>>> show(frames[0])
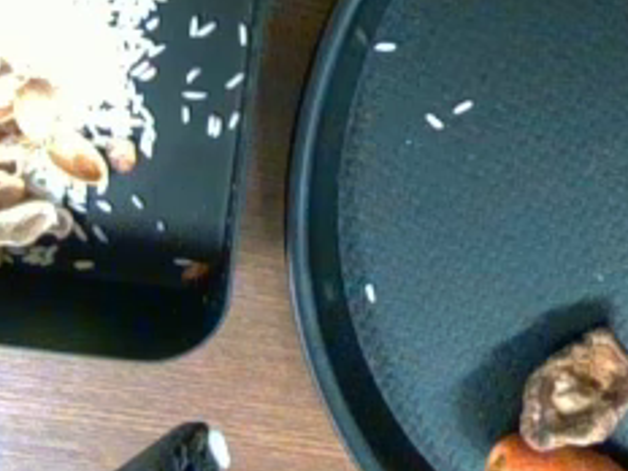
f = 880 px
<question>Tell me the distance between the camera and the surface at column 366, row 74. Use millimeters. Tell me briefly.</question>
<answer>Maybe 295 millimetres.</answer>
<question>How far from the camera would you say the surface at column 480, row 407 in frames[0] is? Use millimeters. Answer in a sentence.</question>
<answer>It's roughly 332 millimetres from the lens.</answer>
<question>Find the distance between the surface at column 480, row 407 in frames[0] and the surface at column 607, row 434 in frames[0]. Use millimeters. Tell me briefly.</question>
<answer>Just about 48 millimetres.</answer>
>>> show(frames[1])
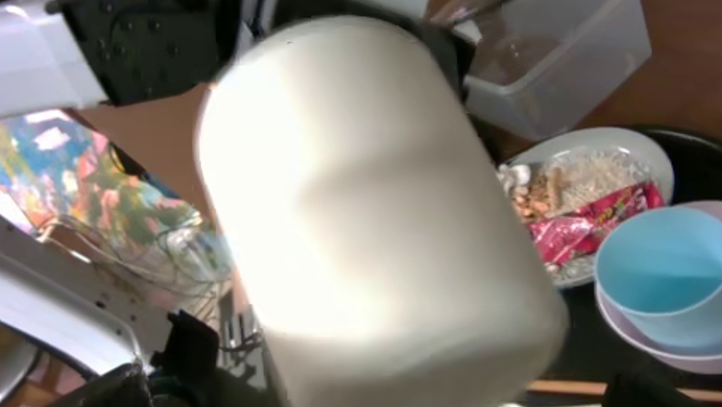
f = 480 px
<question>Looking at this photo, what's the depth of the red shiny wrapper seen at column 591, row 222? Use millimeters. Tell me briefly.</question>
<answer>Estimated at 399 millimetres.</answer>
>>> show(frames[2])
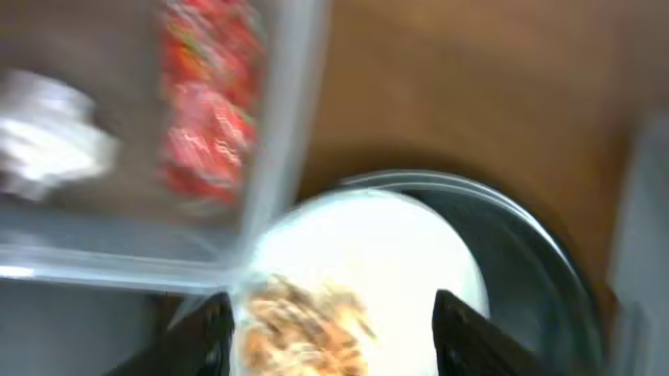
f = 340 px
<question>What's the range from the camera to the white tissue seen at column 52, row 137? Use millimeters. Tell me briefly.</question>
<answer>Roughly 209 millimetres from the viewpoint.</answer>
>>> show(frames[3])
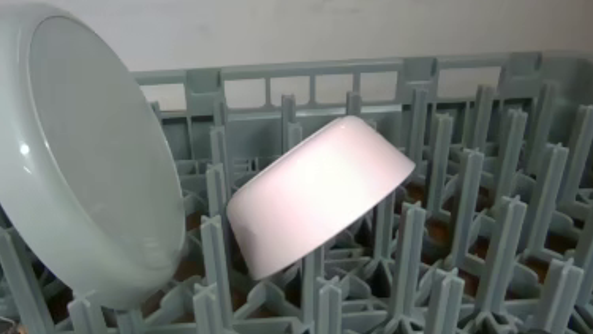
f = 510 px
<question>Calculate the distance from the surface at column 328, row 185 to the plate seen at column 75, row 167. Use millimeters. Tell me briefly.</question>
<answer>Close to 124 millimetres.</answer>
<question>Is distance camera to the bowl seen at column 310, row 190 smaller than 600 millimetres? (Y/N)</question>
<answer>Y.</answer>
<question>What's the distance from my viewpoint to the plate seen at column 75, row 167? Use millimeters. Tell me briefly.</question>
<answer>Estimated at 236 millimetres.</answer>
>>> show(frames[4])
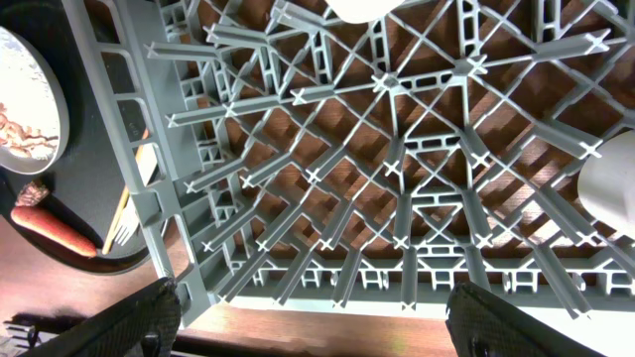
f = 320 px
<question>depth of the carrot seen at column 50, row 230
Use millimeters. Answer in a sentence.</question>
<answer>The depth is 448 millimetres.</answer>
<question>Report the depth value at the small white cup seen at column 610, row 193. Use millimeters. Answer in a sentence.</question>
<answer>I'd estimate 204 millimetres.</answer>
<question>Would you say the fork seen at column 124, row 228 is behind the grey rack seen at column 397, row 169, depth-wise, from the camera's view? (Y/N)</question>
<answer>Y.</answer>
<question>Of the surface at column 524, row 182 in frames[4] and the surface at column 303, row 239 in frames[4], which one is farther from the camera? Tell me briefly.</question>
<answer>Looks like the surface at column 303, row 239 in frames[4].</answer>
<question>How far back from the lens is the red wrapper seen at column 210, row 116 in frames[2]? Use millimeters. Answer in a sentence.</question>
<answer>The depth is 230 millimetres.</answer>
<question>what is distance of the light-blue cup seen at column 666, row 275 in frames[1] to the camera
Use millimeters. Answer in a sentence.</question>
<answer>That's 301 millimetres.</answer>
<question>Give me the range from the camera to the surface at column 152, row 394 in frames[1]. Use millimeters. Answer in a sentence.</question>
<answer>The depth is 426 millimetres.</answer>
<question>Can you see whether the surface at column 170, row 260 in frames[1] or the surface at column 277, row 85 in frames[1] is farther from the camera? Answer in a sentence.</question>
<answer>The surface at column 170, row 260 in frames[1] sits farther back.</answer>
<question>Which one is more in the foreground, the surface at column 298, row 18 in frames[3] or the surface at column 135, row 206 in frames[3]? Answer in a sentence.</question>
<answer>The surface at column 135, row 206 in frames[3] is closer.</answer>
